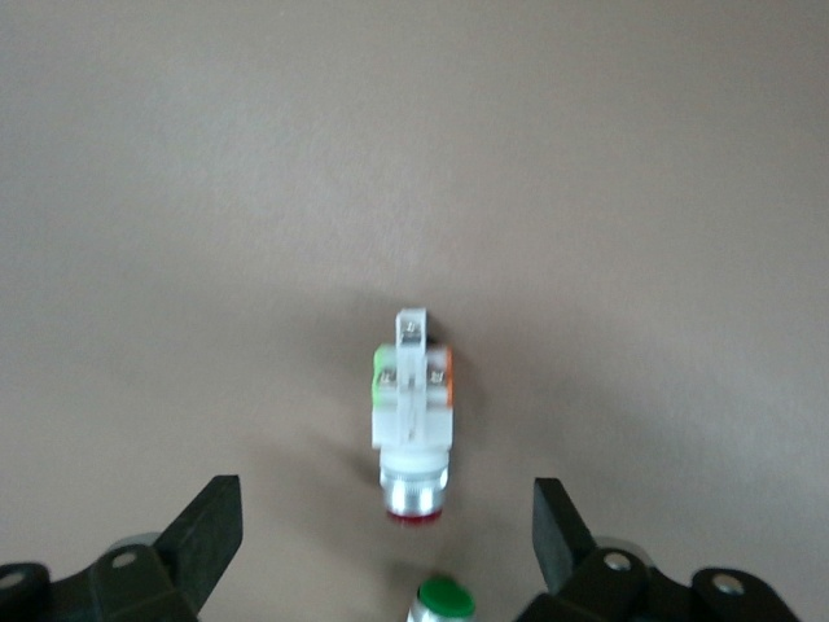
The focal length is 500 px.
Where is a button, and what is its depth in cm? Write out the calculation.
Pixel: (411, 410)
Edges: (412, 309), (412, 518)
Size in pixels = 518 − 309 = 209 px
Real size ≈ 8.4 cm
Depth = focal length × real size ÷ size in pixels = 500 × 8.4 ÷ 209 = 20.1 cm
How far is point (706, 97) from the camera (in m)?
0.212
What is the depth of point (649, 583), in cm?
9.9
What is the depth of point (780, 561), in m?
0.223
